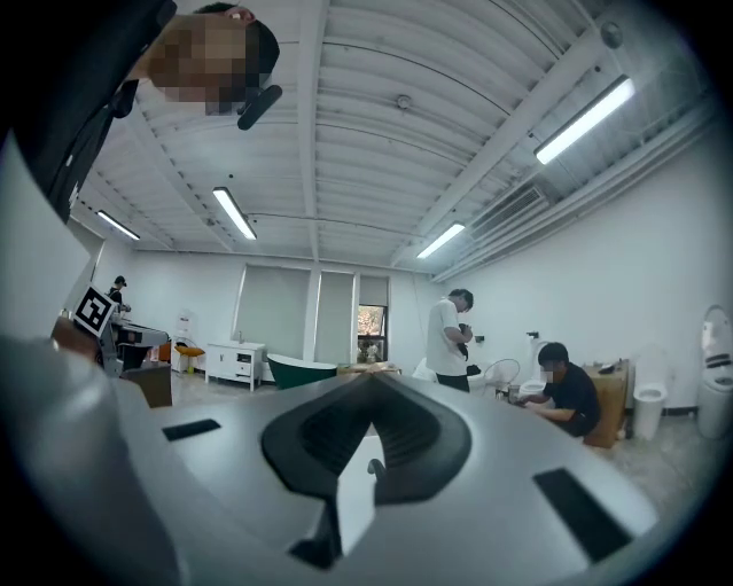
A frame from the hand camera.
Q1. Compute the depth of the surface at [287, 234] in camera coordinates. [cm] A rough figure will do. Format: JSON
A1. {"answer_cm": 310}

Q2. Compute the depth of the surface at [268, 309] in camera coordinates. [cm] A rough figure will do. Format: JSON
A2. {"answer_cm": 356}

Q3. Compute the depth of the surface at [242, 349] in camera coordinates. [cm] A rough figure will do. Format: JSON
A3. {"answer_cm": 273}

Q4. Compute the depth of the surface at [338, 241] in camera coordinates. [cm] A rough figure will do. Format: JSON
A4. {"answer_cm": 338}

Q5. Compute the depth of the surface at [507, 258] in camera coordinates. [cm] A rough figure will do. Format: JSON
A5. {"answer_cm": 256}

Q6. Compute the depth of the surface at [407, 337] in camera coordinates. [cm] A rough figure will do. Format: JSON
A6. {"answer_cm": 405}

